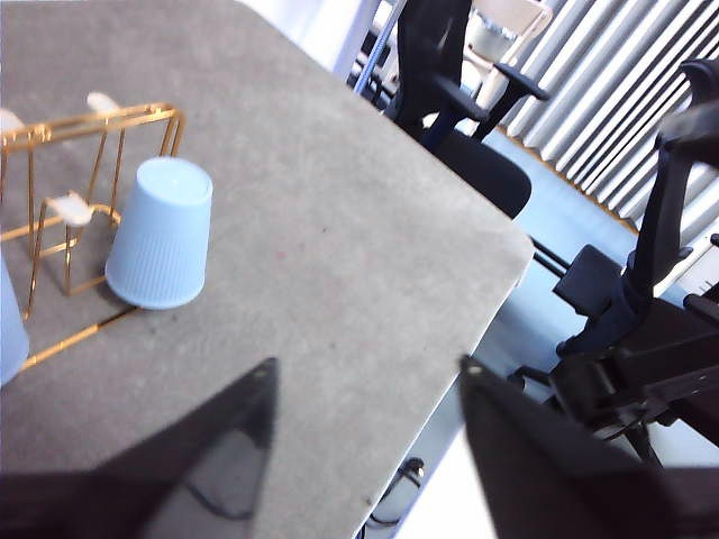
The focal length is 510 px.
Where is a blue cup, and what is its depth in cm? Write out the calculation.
Position in the image: (158, 253)
Edge pixels: (151, 308), (167, 157)
Apparent size = √((167 - 151)² + (308 - 157)²) = 152 px
True size ≈ 13.5 cm
Depth = focal length × true size / apparent size = 510 × 13.5 / 152 = 45.3 cm
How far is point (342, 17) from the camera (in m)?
1.41
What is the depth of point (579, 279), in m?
1.78
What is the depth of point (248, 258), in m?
0.59
